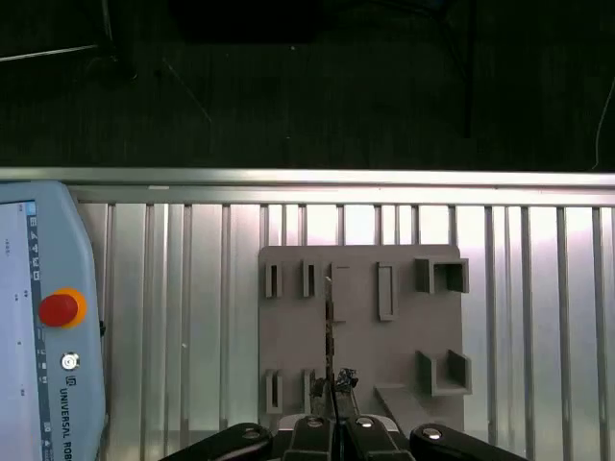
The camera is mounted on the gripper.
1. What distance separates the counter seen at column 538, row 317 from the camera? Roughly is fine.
16 in
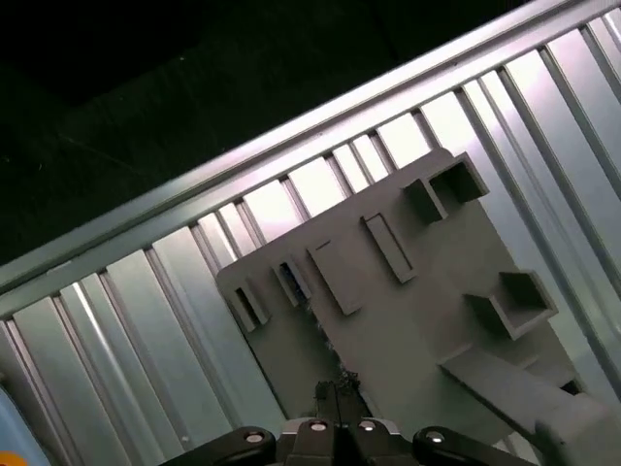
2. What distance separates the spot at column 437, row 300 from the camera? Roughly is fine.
12 in
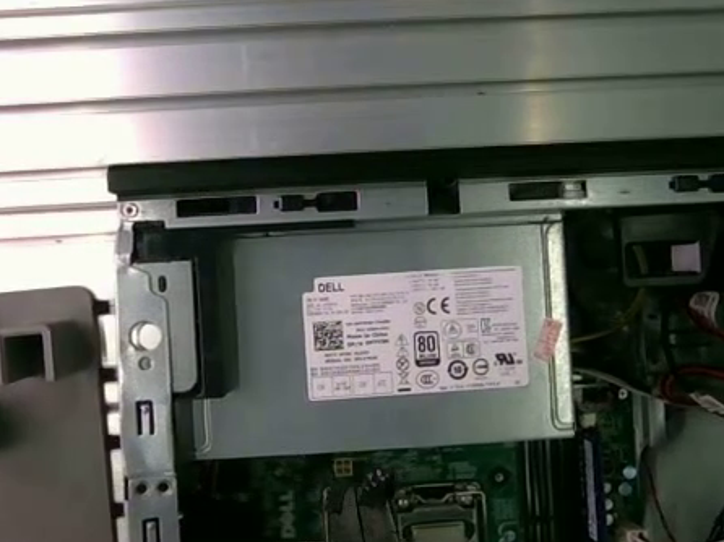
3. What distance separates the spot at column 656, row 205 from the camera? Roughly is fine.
9 in
